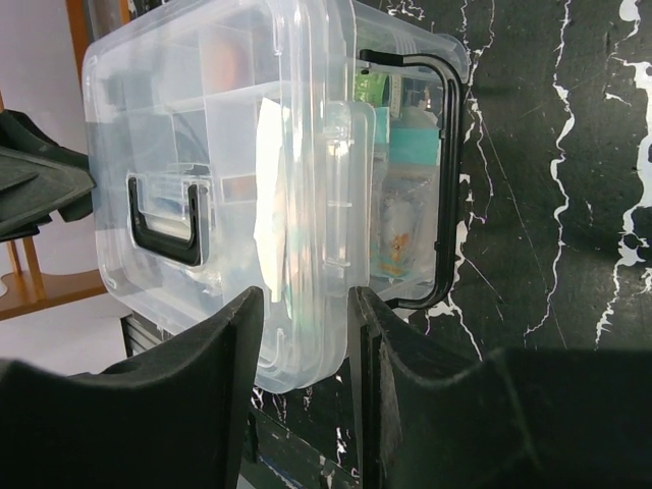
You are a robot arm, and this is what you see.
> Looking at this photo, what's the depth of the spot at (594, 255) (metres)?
Maybe 0.196 metres.
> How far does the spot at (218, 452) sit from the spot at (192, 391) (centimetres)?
That's roughly 2.5 centimetres.
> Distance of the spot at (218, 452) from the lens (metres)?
Around 0.082 metres.
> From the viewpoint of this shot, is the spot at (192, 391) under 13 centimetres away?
Yes
